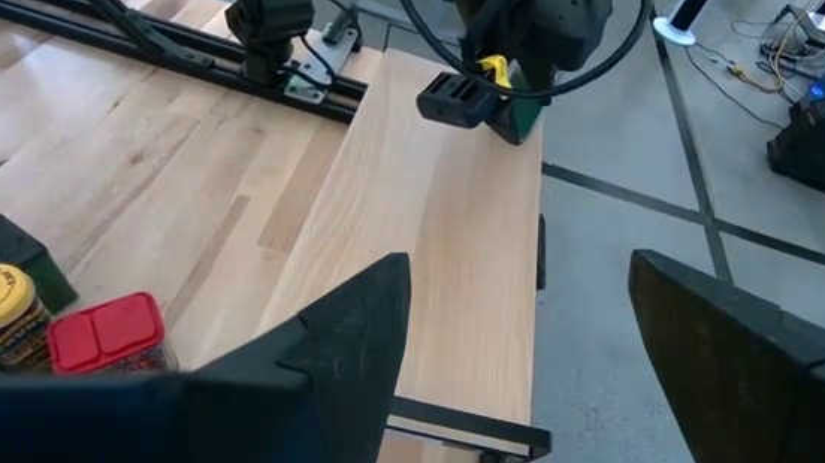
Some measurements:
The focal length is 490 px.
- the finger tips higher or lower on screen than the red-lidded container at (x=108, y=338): higher
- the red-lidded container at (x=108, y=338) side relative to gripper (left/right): left
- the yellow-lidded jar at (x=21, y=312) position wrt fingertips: left: 32.2 cm; down: 13.8 cm; forward: 18.5 cm
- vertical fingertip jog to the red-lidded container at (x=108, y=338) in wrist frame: down: 16.6 cm
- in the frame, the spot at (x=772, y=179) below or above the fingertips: above
